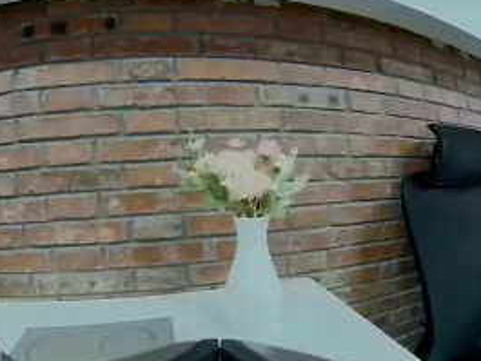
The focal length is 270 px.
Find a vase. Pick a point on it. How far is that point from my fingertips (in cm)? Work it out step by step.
Where the fingertips would meet: at (208, 326), depth ≈ 10.7 cm
Vase: at (251, 287), depth ≈ 42.6 cm
Ahead = object depth - fingertip depth = 42.6 - 10.7 = 31.9 cm
Right of the fingertips ≈ 4.9 cm
Down from the fingertips ≈ 9.1 cm
Distance = √(ahead² + right² + down²) = √(31.9² + 4.9² + 9.1²) = 33.5 cm
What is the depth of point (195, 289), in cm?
60.9
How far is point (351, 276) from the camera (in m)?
0.692
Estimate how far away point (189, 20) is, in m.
0.539
